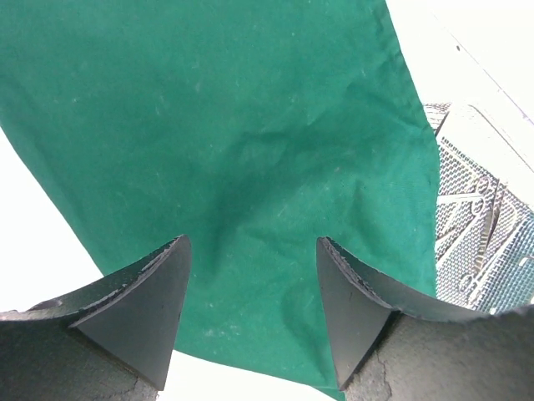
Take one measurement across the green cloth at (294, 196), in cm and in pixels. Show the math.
True size: about 31.0 cm
Edge pixels: (49, 196), (435, 196)
Size in the image = 435 - 49 = 386 px
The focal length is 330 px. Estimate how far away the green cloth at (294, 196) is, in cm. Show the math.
Depth = focal length * true size / size in the image = 330 * 31.0 / 386 = 26.5 cm
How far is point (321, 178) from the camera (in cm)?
26.1
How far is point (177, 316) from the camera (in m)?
0.124
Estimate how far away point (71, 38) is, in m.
0.208
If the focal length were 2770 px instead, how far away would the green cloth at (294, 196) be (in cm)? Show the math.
Depth = focal length * true size / size in the image = 2770 * 31.0 / 386 = 222.5 cm
